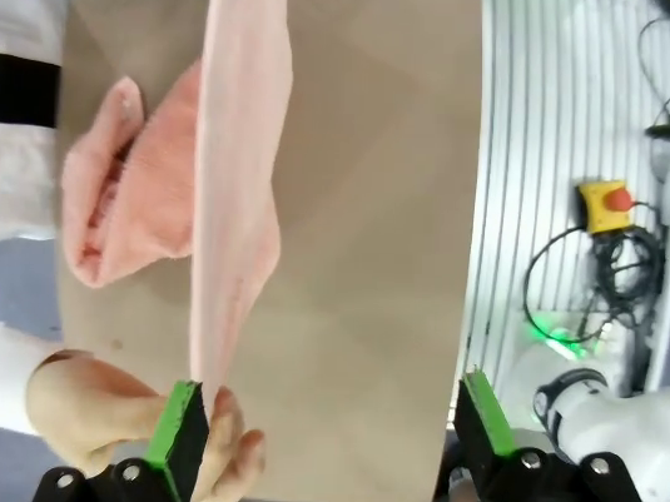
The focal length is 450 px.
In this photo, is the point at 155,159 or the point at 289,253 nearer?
the point at 155,159

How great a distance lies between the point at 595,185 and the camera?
653mm

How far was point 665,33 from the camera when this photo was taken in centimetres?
63.5

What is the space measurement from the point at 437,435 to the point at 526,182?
426 millimetres

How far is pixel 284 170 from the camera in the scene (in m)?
0.566

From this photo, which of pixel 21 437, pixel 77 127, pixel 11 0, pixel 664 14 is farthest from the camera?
pixel 21 437

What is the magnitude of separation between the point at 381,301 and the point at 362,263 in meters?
0.056

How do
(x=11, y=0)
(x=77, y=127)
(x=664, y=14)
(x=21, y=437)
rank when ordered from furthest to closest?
(x=21, y=437)
(x=664, y=14)
(x=77, y=127)
(x=11, y=0)

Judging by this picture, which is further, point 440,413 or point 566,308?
point 566,308

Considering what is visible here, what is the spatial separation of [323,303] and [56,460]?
1.861 metres

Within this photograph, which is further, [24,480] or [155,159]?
[24,480]

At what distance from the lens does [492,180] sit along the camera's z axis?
0.699m

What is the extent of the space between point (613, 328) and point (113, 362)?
2.779 feet

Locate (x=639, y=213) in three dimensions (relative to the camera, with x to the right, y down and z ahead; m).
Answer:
(0.557, -0.072, 0.700)

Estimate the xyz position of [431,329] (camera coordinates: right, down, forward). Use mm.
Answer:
(131, 106, 598)

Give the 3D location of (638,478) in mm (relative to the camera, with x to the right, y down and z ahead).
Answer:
(347, 258, 388)

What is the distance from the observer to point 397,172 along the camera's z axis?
0.564 meters

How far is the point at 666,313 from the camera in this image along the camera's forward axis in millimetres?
664

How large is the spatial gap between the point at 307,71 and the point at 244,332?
353 mm

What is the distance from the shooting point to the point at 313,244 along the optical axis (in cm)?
58.1

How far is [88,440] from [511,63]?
2.444 feet

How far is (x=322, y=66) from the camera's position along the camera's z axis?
543 mm

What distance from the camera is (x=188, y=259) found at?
58.7 centimetres
